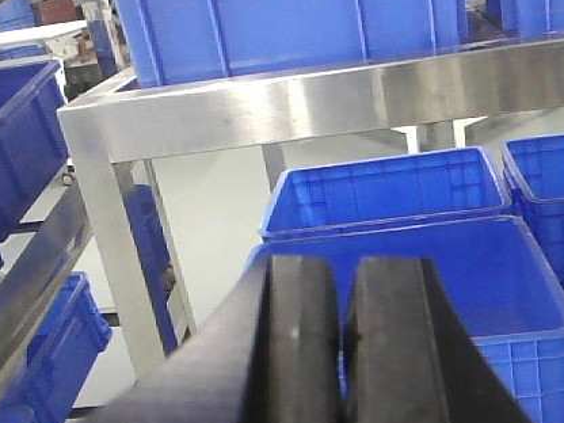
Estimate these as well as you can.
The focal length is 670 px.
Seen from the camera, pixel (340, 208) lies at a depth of 137 centimetres.
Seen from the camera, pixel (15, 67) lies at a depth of 119 centimetres.
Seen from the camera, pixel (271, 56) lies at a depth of 63 centimetres.
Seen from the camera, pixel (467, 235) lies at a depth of 103 centimetres.
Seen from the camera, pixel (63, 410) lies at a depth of 126 centimetres.
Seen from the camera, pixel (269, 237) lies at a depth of 111 centimetres.
